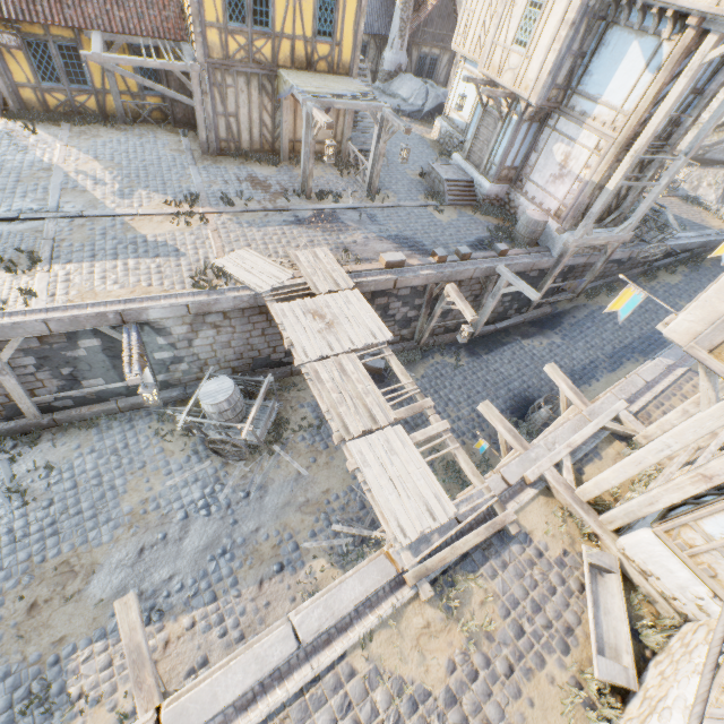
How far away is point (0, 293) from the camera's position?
8.21 m

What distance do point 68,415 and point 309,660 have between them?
29.0 feet

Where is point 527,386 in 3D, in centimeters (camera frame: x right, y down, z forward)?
(635, 93, 1388)

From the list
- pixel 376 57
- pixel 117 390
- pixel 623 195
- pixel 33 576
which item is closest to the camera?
pixel 33 576

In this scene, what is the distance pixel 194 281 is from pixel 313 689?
8912 millimetres

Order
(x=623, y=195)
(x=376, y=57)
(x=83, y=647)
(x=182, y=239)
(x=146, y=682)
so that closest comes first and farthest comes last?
(x=146, y=682) < (x=83, y=647) < (x=182, y=239) < (x=623, y=195) < (x=376, y=57)

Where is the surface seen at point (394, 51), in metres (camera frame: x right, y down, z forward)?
(2.05, -19.74, 23.02)

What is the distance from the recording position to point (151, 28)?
13.2 meters

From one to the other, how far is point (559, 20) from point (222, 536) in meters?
18.0

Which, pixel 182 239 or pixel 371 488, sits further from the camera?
pixel 182 239

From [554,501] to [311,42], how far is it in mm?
16465

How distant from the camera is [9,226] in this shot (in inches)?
382

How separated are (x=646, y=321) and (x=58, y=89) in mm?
25732

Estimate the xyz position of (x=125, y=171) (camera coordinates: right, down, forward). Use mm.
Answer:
(-8199, -6594, 12523)

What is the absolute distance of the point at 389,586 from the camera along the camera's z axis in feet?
18.9

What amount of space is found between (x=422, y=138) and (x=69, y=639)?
24436 millimetres

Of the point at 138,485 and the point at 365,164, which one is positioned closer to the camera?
the point at 138,485

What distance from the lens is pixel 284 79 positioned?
12.7 metres

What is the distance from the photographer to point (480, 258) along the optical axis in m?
12.8

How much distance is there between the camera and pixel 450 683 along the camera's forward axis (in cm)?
515

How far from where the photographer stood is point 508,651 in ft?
18.1

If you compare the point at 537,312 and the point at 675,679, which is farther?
the point at 537,312

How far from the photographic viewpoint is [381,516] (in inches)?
250
